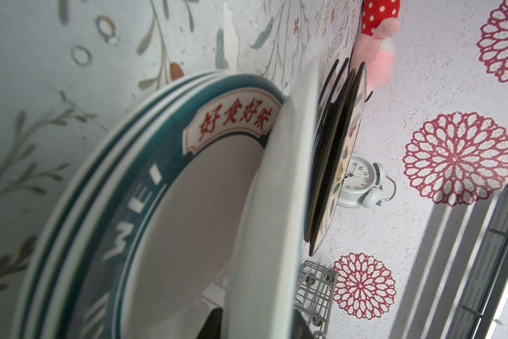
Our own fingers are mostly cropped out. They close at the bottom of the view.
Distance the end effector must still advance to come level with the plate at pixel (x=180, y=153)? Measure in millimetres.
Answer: 10 mm or so.
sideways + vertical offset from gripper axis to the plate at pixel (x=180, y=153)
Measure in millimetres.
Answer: It's 24 mm to the left and 66 mm up in the gripper's frame.
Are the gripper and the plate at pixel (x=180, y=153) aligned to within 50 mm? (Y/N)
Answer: N
